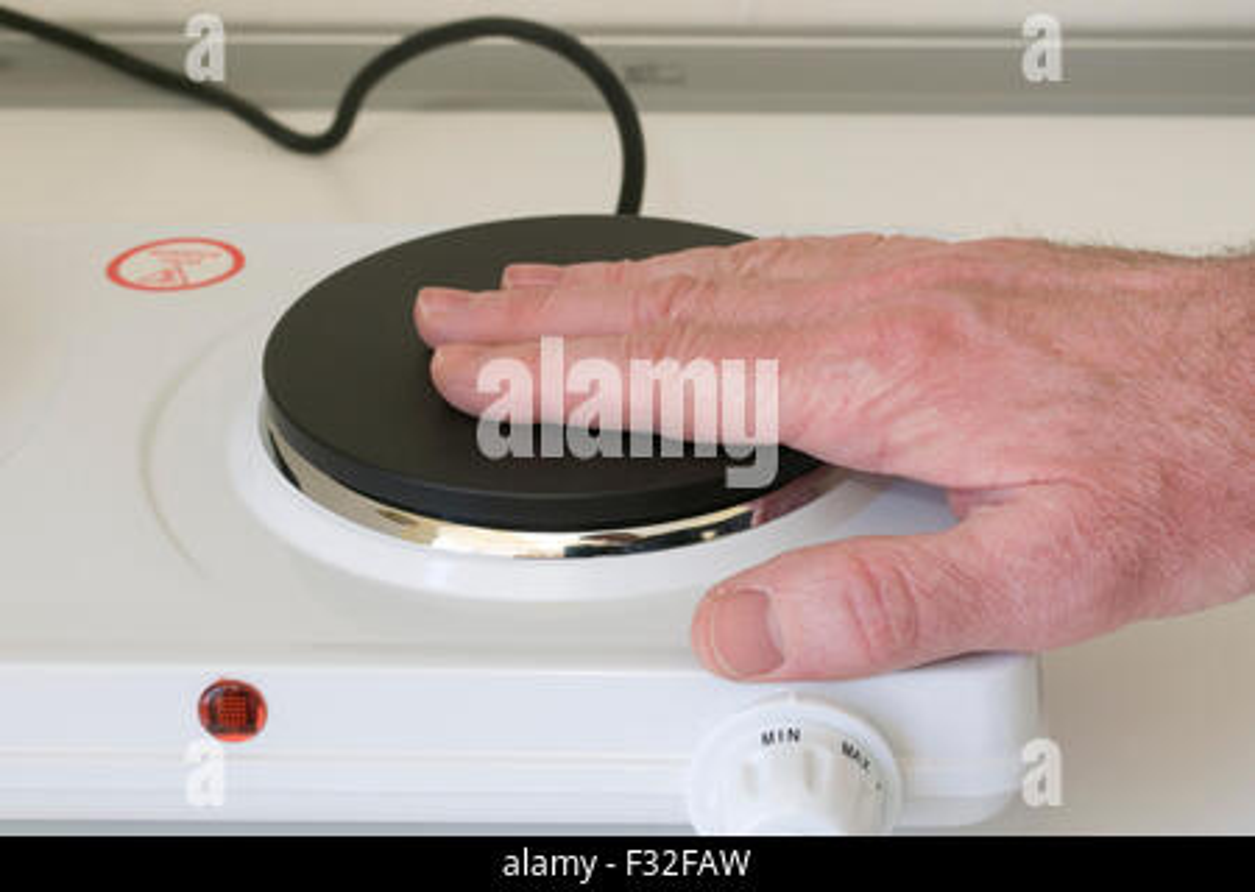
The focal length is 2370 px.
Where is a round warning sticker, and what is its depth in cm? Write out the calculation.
Position in the image: (177, 266)
Endpoints: (107, 271), (241, 260)
Apparent size = sqrt((241 - 107)**2 + (271 - 260)**2) = 134 px
Actual size ~ 4.0 cm
Depth = focal length * actual size / apparent size = 2370 * 4.0 / 134 = 70.7 cm
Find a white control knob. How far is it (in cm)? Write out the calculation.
Position in the image: (793, 773)
Endpoints: (690, 773), (896, 773)
Apparent size = 896 - 690 = 206 px
Actual size ~ 4.7 cm
Depth = focal length * actual size / apparent size = 2370 * 4.7 / 206 = 54.1 cm
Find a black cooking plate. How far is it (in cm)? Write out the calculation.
Position in the image: (422, 436)
Endpoints: (266, 347), (812, 464)
Apparent size = sqrt((812 - 266)**2 + (464 - 347)**2) = 558 px
Actual size ~ 14.0 cm
Depth = focal length * actual size / apparent size = 2370 * 14.0 / 558 = 59.5 cm
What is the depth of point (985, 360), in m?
0.59
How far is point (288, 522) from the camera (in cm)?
58.7
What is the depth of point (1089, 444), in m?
0.57
